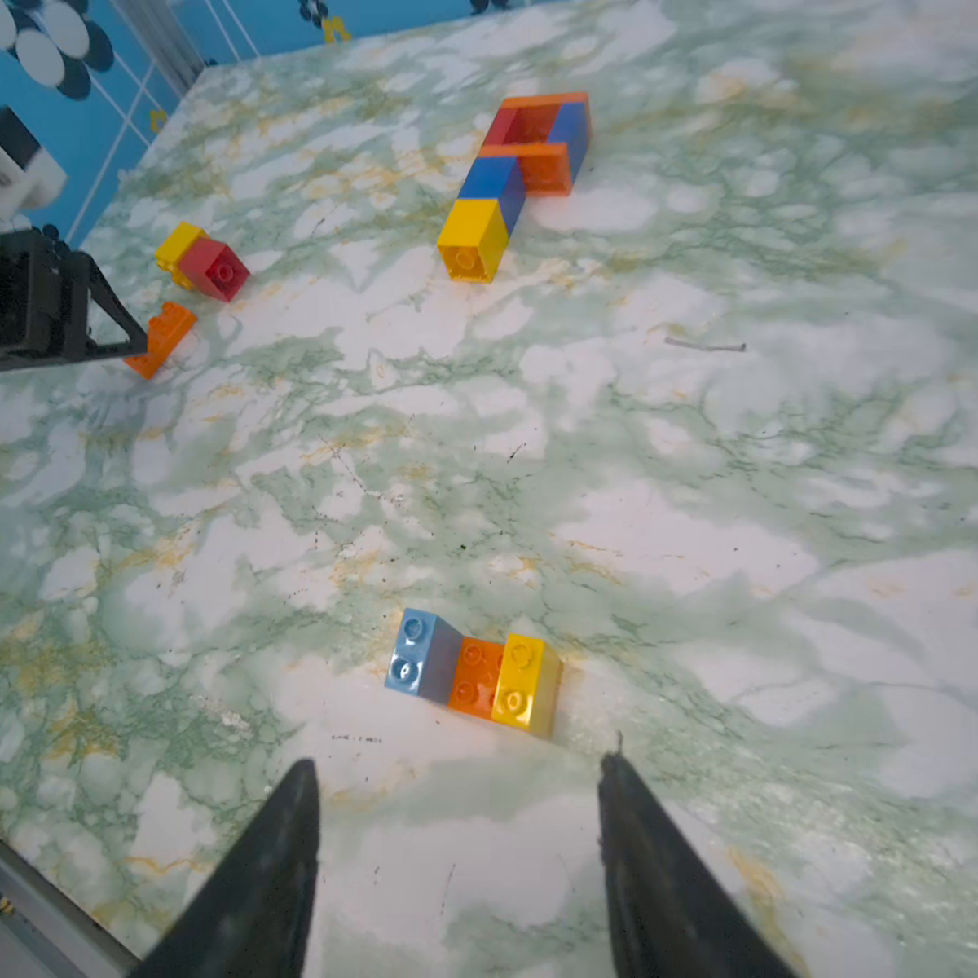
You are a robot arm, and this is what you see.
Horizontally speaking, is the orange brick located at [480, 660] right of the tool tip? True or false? true
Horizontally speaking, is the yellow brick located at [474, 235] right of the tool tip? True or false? true
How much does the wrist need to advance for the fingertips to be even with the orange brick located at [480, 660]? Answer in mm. 127 mm
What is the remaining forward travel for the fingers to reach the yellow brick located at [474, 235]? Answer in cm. 32.1 cm
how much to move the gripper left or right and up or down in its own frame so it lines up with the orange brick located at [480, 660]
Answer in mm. 11 mm right; 93 mm down
